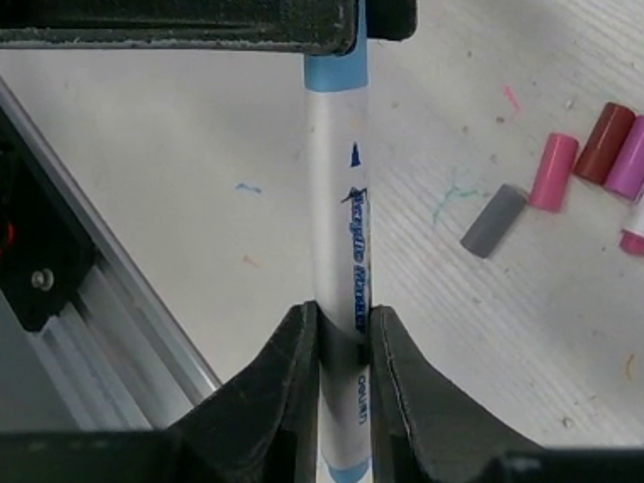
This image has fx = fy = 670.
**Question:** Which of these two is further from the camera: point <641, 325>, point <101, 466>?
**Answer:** Point <641, 325>.

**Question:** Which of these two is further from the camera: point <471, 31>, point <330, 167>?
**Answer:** Point <471, 31>.

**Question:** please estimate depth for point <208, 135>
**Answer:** 358 mm.

